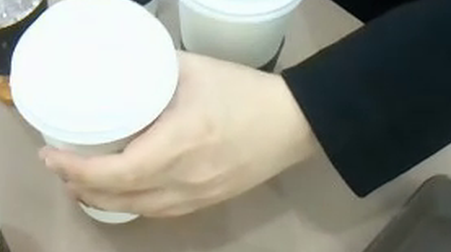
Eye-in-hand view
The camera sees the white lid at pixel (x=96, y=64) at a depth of three hundred three millimetres.
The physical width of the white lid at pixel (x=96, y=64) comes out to eighty-nine millimetres.
